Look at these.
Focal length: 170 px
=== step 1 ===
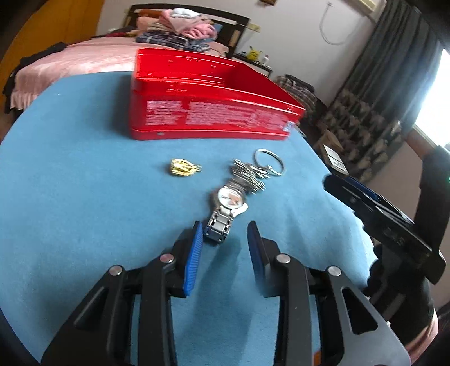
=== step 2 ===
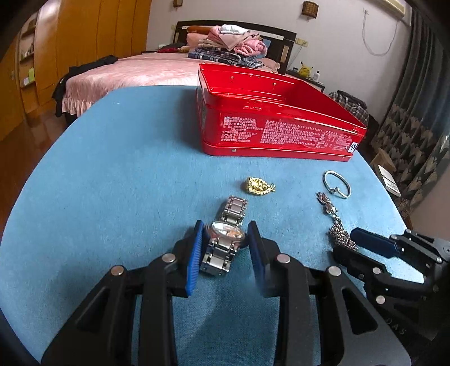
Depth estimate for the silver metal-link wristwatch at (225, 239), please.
10.6 cm

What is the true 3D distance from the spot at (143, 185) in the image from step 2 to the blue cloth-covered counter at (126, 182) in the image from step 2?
1.9 cm

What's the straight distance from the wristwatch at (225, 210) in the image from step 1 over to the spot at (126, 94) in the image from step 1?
24.5 cm

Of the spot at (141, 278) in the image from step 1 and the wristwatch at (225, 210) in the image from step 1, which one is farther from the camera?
the wristwatch at (225, 210) in the image from step 1

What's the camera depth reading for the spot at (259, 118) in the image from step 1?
21.3 cm

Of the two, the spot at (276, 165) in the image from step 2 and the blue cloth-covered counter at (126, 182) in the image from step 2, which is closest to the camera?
the blue cloth-covered counter at (126, 182) in the image from step 2

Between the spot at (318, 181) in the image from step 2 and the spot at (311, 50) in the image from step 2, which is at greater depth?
the spot at (311, 50) in the image from step 2

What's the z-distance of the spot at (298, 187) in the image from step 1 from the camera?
20.8 cm

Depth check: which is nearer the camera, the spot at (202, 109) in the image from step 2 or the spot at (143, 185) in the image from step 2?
the spot at (143, 185) in the image from step 2

